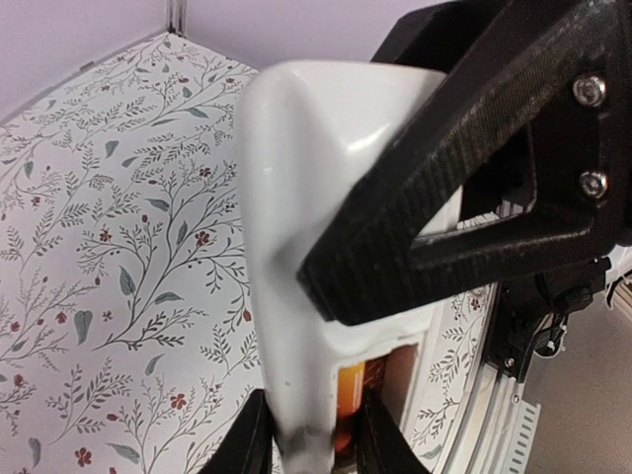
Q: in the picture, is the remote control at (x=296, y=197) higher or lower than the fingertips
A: In the picture, the remote control at (x=296, y=197) appears higher than the fingertips.
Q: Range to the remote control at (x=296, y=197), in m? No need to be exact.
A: Looks like 0.05 metres.
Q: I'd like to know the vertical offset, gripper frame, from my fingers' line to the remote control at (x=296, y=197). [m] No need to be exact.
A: Nudge it 0.07 metres up.
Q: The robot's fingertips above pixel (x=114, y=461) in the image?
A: Yes.
